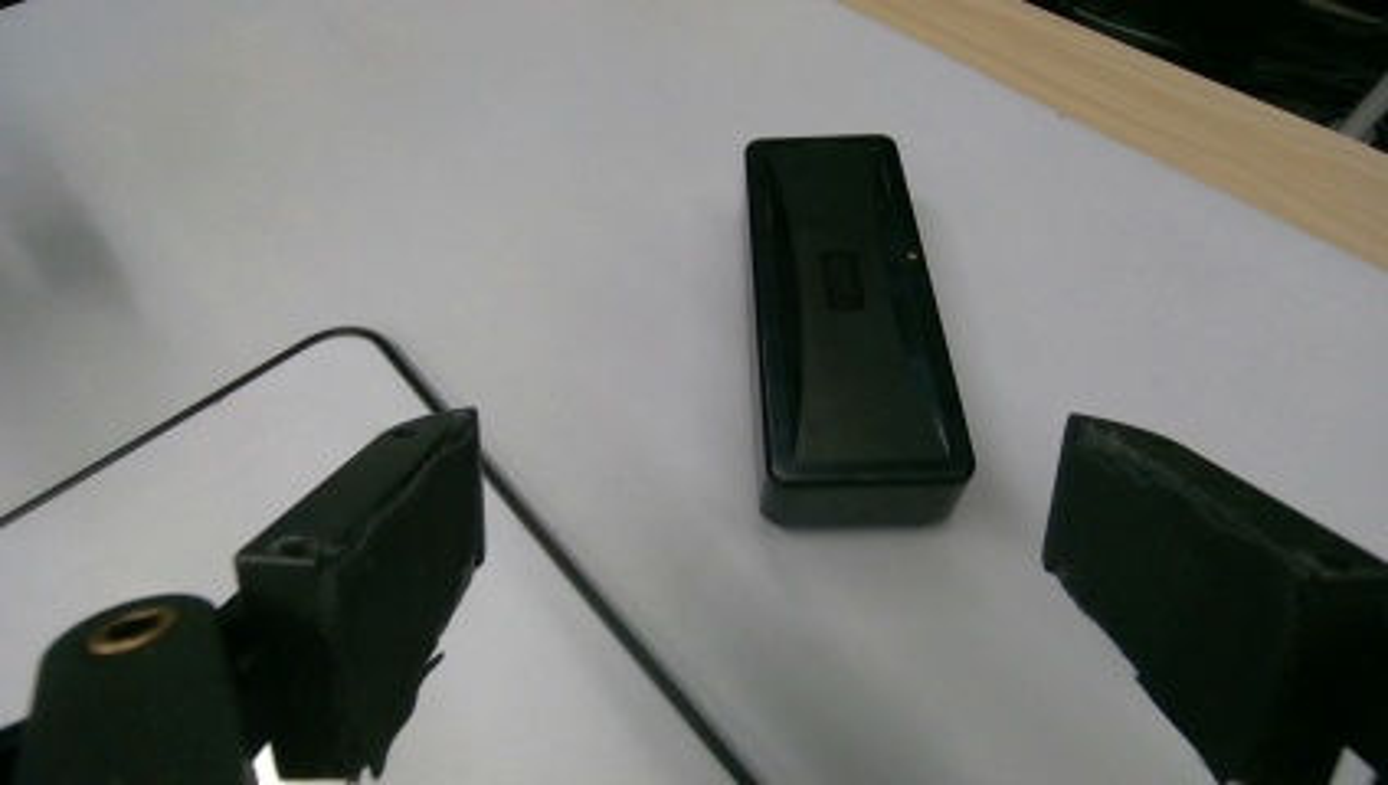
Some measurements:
The breadth of the black eraser is about 4.8 cm.
